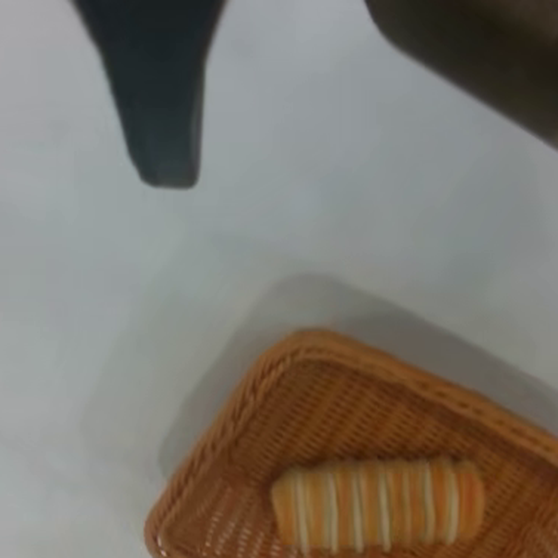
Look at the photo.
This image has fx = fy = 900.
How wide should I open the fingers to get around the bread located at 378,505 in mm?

60

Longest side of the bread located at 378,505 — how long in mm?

142

